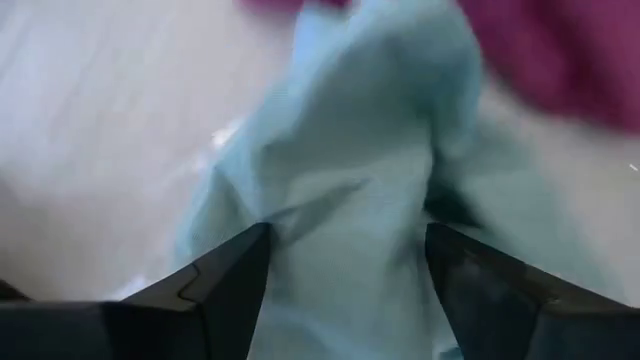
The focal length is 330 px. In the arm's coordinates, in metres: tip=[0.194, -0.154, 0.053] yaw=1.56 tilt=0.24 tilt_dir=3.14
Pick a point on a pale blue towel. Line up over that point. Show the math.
Pale blue towel: at (350, 201)
Going straight down, the gripper lands at: (352, 239)
Gap right in the image: about -0.001 m
Gap up in the image: about 0.013 m
Image right, in the arm's axes = (cos(yaw), sin(yaw)) = (cos(1.56), sin(1.56)) = (0.011, 1.000)
Image up, in the arm's axes = (-sin(yaw), cos(yaw)) = (-1.000, 0.011)
Move = gap right * image right + gap up * image up = -0.001 * (0.011, 1.000) + 0.013 * (-1.000, 0.011) = (-0.013, -0.001) m
New position = tip + move = (0.194, -0.154) + (-0.013, -0.001) = (0.181, -0.155) m
Length of the move = sqrt((-0.013)^2 + (-0.001)^2) = 0.013 m
Lined up before the move (within 0.02 m)? 0.013 < 0.02, so yes
